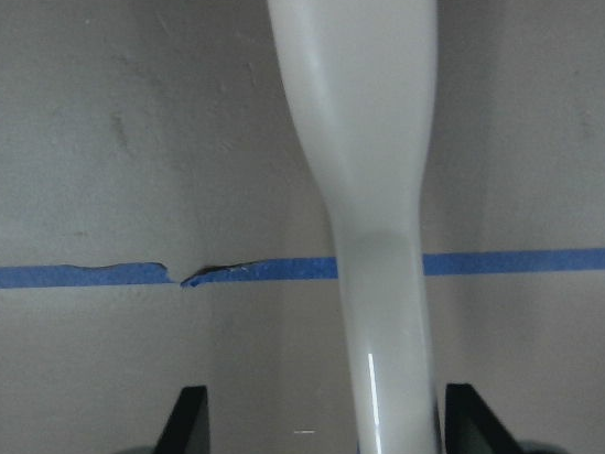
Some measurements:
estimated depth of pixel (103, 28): 16 centimetres
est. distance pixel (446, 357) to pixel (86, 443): 18 centimetres
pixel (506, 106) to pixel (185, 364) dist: 17 centimetres
